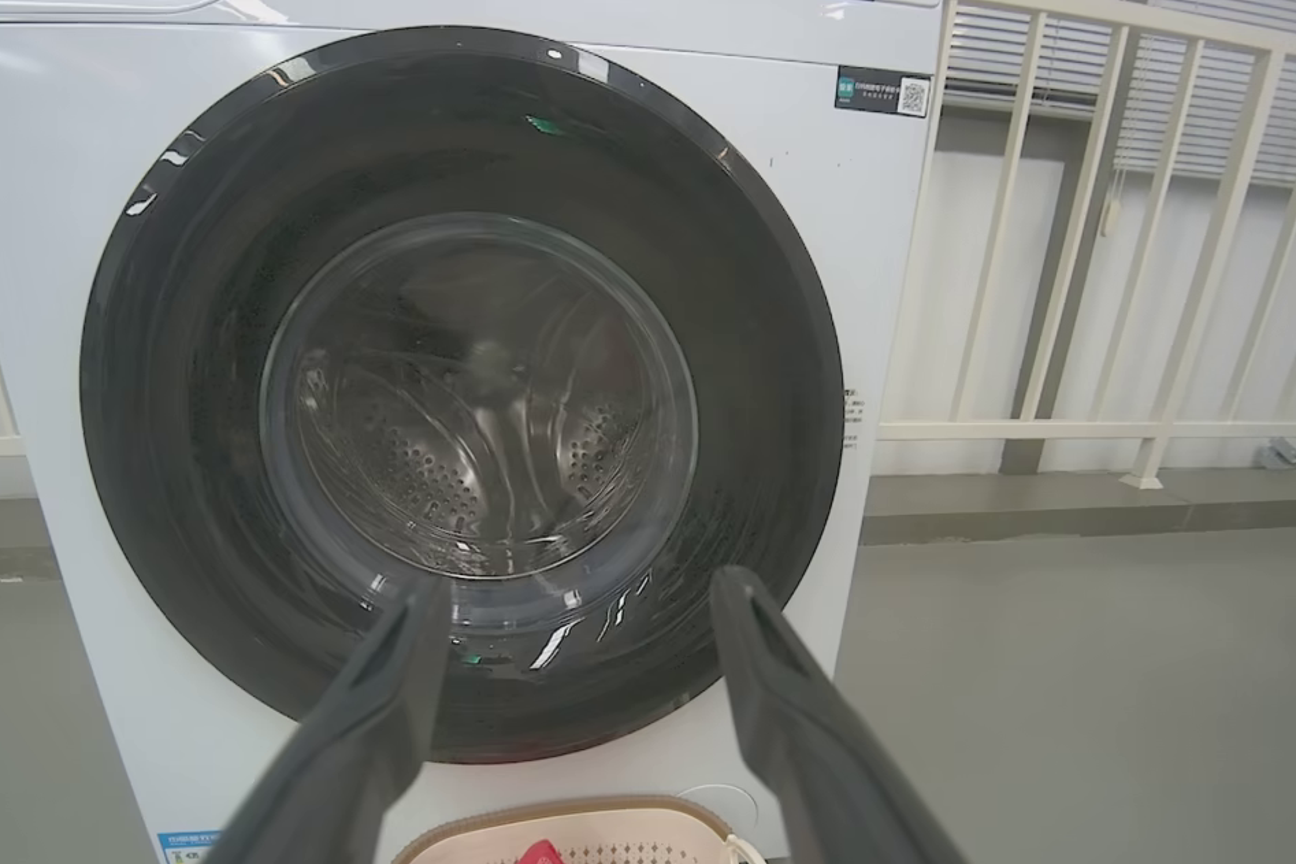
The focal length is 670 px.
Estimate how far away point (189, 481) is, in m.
0.412
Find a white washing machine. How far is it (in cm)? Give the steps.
Position in the image: (435, 256)
Endpoints: (26, 438), (872, 438)
Apparent size = 872 − 26 = 846 px
Actual size ≈ 57.1 cm
Depth = focal length × actual size / apparent size = 670 × 57.1 / 846 = 45.2 cm
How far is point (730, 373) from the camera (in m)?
0.433
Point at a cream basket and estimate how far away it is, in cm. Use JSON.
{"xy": [649, 848], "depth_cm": 56.8}
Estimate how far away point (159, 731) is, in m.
0.496
